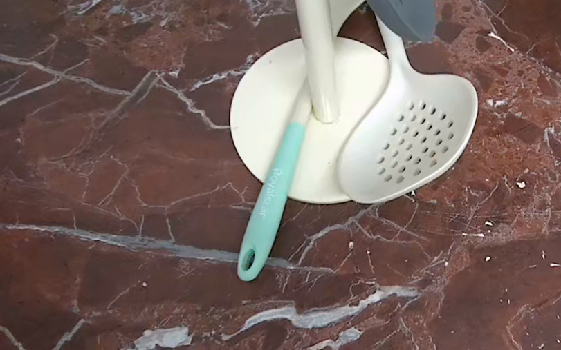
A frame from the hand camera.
distance from camera to the point at x=88, y=319? Use a full sentence.
The camera depth at the point at x=88, y=319 is 33.4cm.
Guess how far the point at x=477, y=328 is from the lens. Use a full sentence.
The camera sees the point at x=477, y=328 at a depth of 28.7cm.
Say how far the point at x=88, y=319 is from the point at x=504, y=58. Use a full sentence.
The 3D distance between the point at x=88, y=319 and the point at x=504, y=58 comes to 35.4cm.
Estimate the distance between the camera and the point at x=504, y=58. Use a full sentence.
In camera coordinates, the point at x=504, y=58 has a depth of 37.3cm.
Quick one: depth of the point at x=333, y=119? Use a full sentence.
The photo places the point at x=333, y=119 at a depth of 35.9cm.
How far away does the point at x=189, y=139 sit from the point where this was shot? Use a full sentence.
The depth of the point at x=189, y=139 is 37.9cm.
Estimate how far from the lens the point at x=538, y=119 is. Use a full sentence.
In this image, the depth of the point at x=538, y=119 is roughly 34.4cm.
